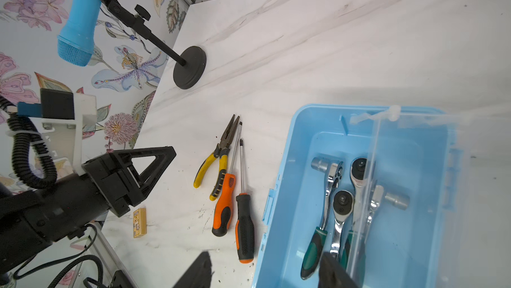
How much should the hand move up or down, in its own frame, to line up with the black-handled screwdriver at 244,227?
down: 13.8 cm
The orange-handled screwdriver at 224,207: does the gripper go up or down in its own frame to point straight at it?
down
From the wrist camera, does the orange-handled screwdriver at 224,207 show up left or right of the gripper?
left
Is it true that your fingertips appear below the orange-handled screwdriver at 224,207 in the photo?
yes
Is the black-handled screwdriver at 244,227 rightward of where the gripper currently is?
no
